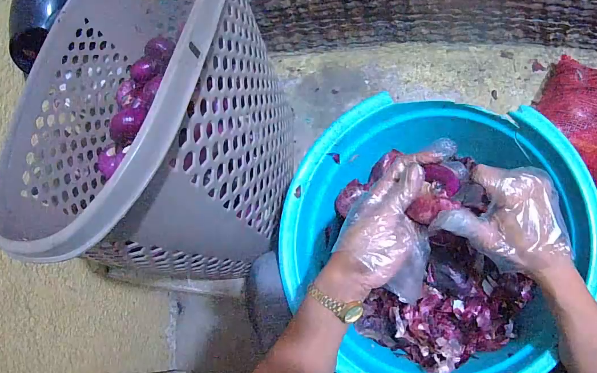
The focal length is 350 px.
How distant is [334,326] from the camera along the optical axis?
1.096ft

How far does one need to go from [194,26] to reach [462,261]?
38.5cm

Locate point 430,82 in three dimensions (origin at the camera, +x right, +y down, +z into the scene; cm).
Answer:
(24.9, -20.5, 62.9)

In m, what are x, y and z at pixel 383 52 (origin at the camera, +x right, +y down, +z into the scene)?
(0.168, -0.282, 0.683)

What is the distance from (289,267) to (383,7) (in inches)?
19.19

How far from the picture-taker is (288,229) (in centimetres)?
41.9

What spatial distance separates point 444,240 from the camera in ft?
1.308

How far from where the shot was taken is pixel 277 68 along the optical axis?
74.8cm

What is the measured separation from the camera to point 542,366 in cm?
29.4

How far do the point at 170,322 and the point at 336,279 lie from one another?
2.789ft

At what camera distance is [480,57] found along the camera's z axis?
61.2cm

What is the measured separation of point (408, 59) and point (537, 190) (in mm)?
462

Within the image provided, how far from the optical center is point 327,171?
451 millimetres

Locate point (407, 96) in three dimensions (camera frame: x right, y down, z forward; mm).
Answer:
(202, -172, 632)

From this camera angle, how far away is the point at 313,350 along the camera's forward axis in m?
0.340

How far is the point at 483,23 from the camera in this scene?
1.823 ft

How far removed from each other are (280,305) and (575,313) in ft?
1.076
